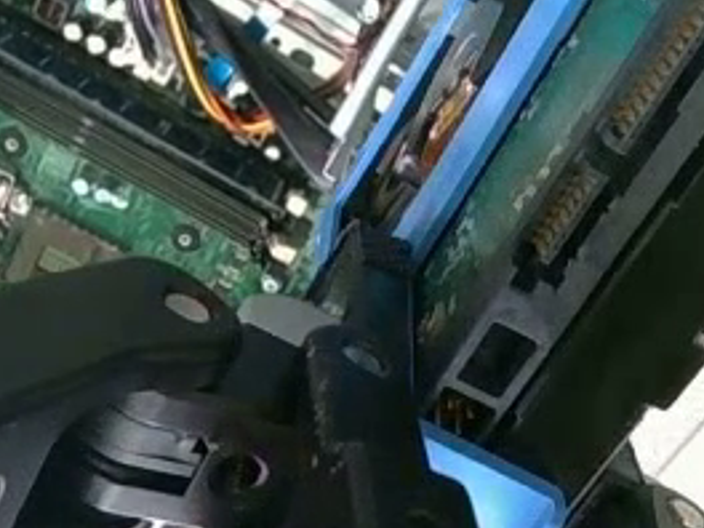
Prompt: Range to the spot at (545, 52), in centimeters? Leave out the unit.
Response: 14.4

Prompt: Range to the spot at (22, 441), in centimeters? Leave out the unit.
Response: 9.3

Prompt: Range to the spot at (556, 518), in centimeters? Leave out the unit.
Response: 12.8

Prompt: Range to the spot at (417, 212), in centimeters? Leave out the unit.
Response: 16.5

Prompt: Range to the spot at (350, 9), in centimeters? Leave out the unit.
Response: 40.6

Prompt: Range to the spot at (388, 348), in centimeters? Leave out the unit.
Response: 12.8

